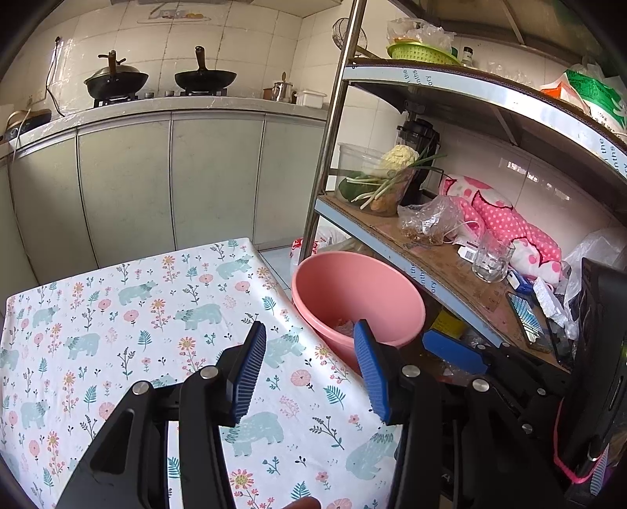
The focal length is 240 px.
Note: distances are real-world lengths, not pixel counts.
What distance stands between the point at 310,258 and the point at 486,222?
516mm

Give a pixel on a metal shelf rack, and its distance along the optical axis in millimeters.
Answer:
[450, 255], 480 millimeters

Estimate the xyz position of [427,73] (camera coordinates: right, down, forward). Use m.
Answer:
(0.224, -0.371, 0.314)

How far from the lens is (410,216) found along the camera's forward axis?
1.589 feet

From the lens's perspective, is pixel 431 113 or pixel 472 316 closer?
pixel 472 316

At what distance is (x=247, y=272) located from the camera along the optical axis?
369mm

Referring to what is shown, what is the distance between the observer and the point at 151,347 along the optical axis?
0.228m

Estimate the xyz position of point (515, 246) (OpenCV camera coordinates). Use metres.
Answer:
(0.526, -0.050, 0.457)

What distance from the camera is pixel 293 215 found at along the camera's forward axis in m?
1.252

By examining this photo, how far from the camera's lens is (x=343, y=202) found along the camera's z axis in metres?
0.617

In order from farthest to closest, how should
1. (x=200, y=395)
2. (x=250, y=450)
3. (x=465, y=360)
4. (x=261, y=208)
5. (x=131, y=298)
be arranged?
(x=261, y=208), (x=131, y=298), (x=250, y=450), (x=465, y=360), (x=200, y=395)

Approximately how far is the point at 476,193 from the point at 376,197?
0.320 metres

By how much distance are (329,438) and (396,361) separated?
6.37 inches

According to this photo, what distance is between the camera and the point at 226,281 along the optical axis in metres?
0.350

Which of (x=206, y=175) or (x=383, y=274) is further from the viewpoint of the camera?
(x=206, y=175)

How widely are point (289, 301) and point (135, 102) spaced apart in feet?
2.826

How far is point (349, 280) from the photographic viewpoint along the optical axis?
1.574ft

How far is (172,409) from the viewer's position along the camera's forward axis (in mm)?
62
